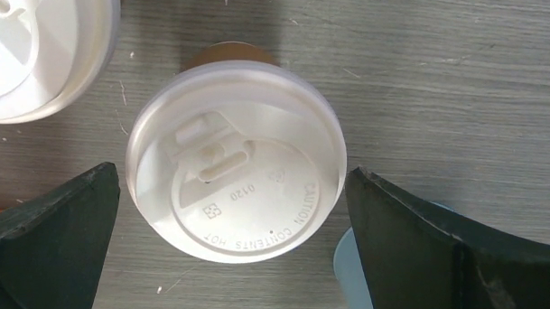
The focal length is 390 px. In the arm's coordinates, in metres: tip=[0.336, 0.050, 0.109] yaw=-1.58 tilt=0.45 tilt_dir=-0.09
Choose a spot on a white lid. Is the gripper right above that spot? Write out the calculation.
White lid: at (237, 154)
Going straight down, the gripper lands at: (231, 172)
Error right in the image ≈ 0.003 m
Error up in the image ≈ 0.009 m
Image right, in the arm's axes = (cos(yaw), sin(yaw)) = (cos(-1.58), sin(-1.58)) = (-0.009, -1.000)
Image up, in the arm's axes = (-sin(yaw), cos(yaw)) = (1.000, -0.009)
Move = error right × image right + error up × image up = 0.003 × (-0.009, -1.000) + 0.009 × (1.000, -0.009) = (0.009, -0.003) m
New position = tip + move = (0.336, 0.050) + (0.009, -0.003) = (0.345, 0.047) m
Length of the move = √(0.009² + (-0.003)²) = 0.009 m
Lined up (within 0.02 m)? 0.009 < 0.02, so yes
